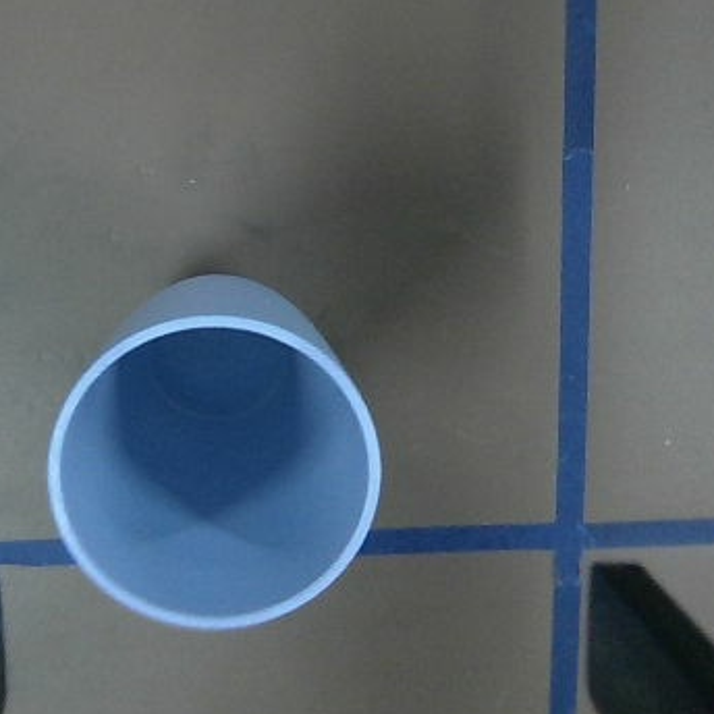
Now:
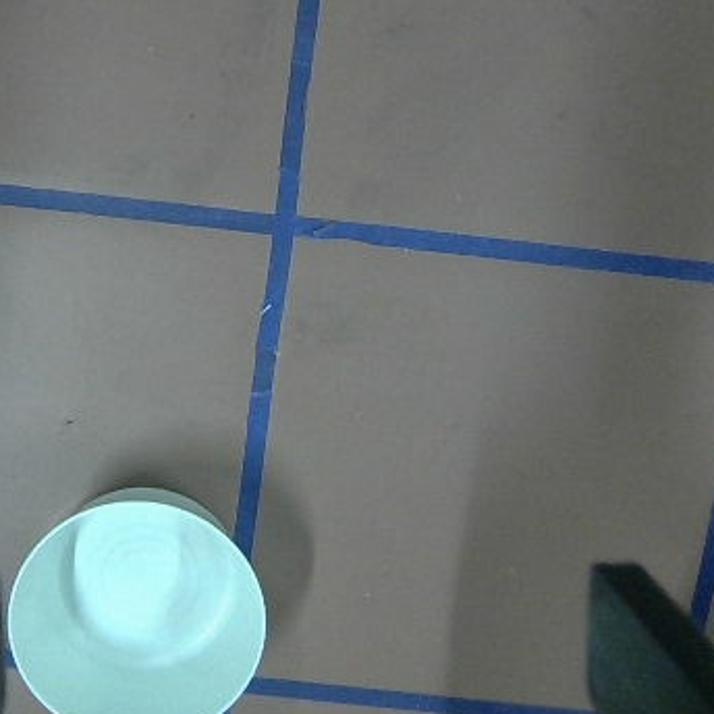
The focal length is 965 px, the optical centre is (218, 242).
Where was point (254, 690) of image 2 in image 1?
out of view
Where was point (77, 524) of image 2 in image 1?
out of view
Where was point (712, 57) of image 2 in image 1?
[438, 261]
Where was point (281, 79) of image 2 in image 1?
out of view
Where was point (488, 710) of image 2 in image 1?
out of view
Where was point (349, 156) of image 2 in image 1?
out of view
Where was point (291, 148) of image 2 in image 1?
out of view
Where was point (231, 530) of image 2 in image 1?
out of view
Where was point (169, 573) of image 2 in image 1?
out of view
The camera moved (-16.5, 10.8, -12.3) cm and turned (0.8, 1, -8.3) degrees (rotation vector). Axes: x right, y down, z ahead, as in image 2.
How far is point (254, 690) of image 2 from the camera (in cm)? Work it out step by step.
Match in image 1: out of view, so can't triangulate
Depth ≈ 50.1 cm
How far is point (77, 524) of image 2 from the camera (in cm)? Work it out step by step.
Match in image 1: out of view, so can't triangulate
Depth ≈ 48.0 cm
